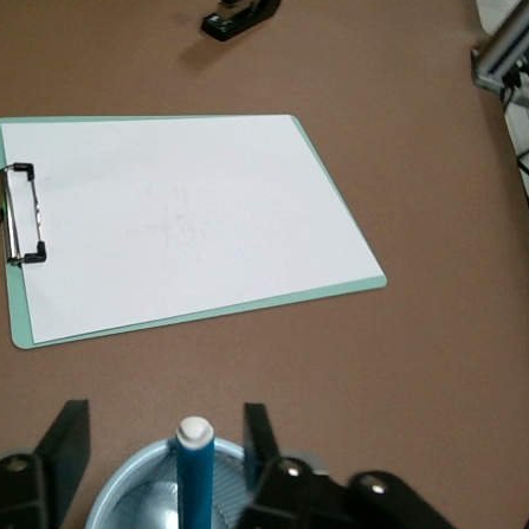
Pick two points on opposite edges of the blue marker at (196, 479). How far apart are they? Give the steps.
Physical span ≈ 1.3 cm
Endpoints: (178, 479), (212, 479)
Span in the image = 212 - 178 = 34 px
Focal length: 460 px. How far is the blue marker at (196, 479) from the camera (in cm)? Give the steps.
Depth = focal length × physical span / span in the image = 460 × 1.3 / 34 = 17.6 cm
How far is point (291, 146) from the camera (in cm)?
47.8
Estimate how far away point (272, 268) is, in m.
0.382
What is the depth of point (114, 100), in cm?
45.6
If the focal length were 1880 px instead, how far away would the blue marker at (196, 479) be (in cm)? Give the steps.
Depth = focal length × physical span / span in the image = 1880 × 1.3 / 34 = 71.9 cm
